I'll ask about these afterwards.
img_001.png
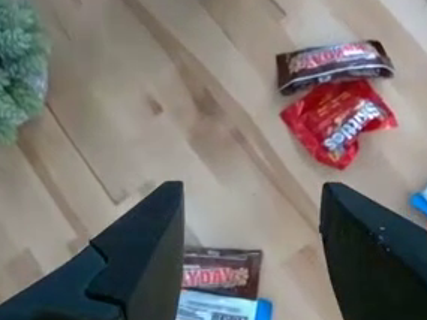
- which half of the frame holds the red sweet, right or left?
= right
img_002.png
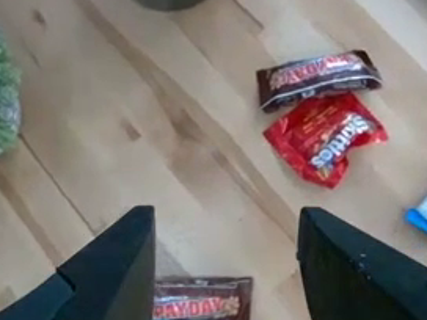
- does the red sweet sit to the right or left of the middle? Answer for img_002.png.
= right
